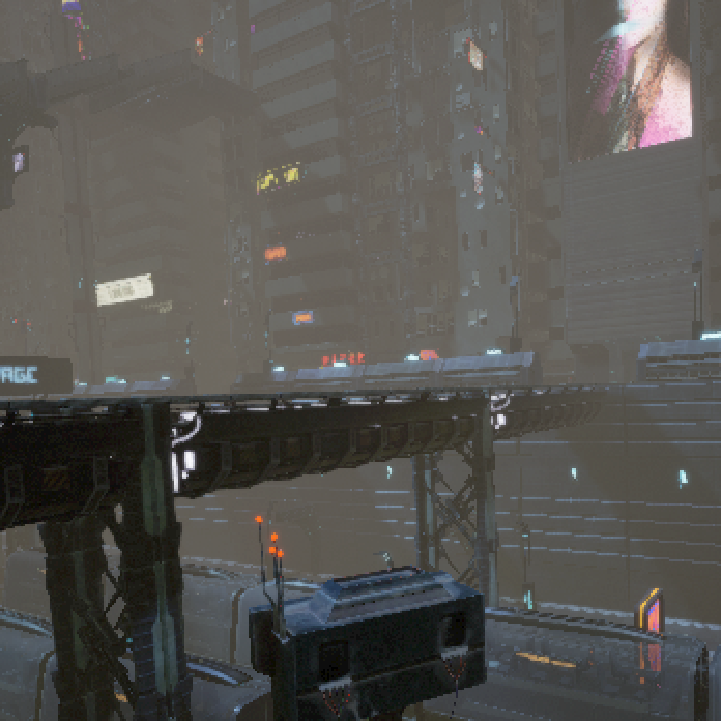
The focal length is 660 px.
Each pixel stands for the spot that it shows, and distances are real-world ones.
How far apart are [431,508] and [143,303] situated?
5887 cm

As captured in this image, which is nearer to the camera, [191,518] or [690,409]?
[690,409]

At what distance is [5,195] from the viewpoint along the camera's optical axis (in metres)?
45.7

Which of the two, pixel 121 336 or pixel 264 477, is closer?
pixel 264 477

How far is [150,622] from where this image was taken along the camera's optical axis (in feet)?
40.2

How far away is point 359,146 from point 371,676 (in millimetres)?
54003

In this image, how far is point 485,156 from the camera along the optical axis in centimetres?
5199

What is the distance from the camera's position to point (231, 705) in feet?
60.1

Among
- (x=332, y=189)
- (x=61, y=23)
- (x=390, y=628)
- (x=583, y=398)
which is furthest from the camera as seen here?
(x=61, y=23)

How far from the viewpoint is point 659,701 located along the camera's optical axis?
1652cm

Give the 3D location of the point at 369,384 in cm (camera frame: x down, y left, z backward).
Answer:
(175, -81, -4348)

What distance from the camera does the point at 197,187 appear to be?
258ft

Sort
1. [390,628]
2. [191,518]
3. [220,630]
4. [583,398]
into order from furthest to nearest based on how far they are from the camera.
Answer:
[191,518]
[583,398]
[220,630]
[390,628]

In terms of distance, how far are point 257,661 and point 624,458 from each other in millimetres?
28888

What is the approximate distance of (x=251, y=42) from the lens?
2479 inches

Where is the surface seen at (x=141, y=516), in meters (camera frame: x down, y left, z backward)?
(2.91, 3.90, -12.35)

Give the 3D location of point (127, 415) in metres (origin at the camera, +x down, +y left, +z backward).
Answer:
(1.01, 3.85, -11.74)

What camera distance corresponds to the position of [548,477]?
1388 inches

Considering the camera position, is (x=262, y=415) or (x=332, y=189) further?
(x=332, y=189)

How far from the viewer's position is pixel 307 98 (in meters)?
59.0

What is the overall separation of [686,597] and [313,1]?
176 ft

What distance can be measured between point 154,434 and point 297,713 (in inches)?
263

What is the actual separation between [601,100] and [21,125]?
159 feet
